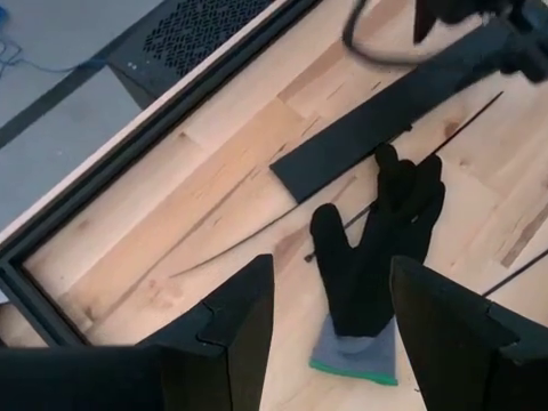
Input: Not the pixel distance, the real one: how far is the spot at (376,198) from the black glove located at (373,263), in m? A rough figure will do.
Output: around 0.07m
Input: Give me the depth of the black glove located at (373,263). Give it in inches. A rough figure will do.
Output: around 14in
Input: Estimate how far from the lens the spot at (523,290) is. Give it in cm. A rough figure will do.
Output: around 35cm
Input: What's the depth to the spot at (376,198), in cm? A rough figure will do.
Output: around 38cm
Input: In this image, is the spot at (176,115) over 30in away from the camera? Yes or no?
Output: no
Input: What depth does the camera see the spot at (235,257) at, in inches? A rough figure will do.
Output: around 15in
